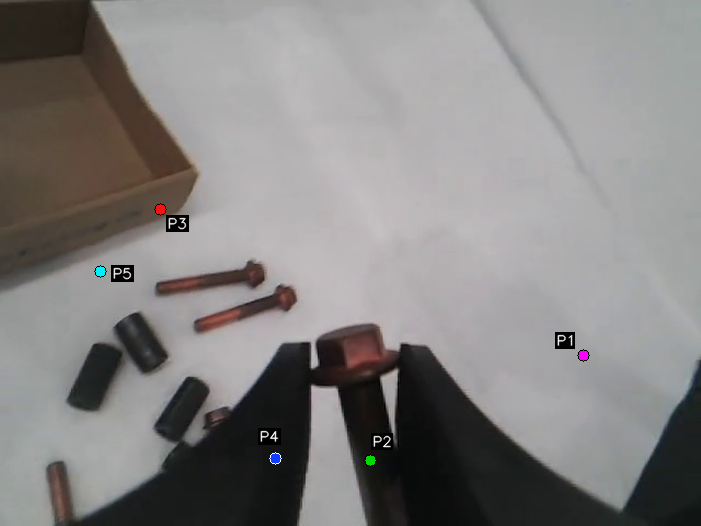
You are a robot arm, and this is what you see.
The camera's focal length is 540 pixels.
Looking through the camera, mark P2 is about eleven centimetres away.
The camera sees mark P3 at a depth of thirty-six centimetres.
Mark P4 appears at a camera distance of seven centimetres.
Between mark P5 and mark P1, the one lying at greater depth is mark P1.
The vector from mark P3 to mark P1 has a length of forty-two centimetres.
